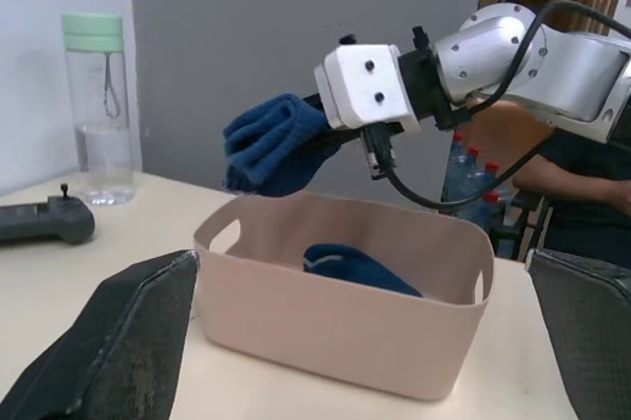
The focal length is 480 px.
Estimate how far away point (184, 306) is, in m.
0.090
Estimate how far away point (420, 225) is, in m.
0.466
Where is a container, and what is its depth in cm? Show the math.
Position in the image: (93, 35)
Endpoints: (91, 14), (106, 203)
Span in pixels = √((106 − 91)² + (203 − 14)²) = 190 px
True span ≈ 24.5 cm
Distance = focal length × true span ÷ span in pixels = 480 × 24.5 ÷ 190 = 61.9 cm
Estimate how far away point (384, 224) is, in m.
0.478
